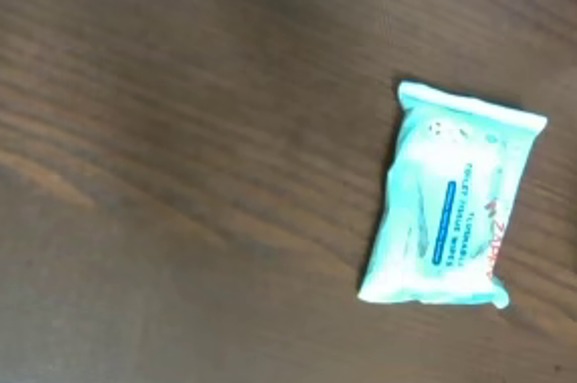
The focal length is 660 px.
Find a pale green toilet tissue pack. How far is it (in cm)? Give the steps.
Location: (469, 138)
Endpoints: (434, 304), (473, 100)
Apparent span = sqrt((473 - 434)**2 + (304 - 100)**2) = 208 px
Real span ~ 12.0 cm
Distance = focal length * real span / apparent span = 660 * 12.0 / 208 = 38.1 cm
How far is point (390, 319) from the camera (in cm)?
38.3
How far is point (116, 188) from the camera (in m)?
0.354
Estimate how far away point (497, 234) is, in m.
0.366
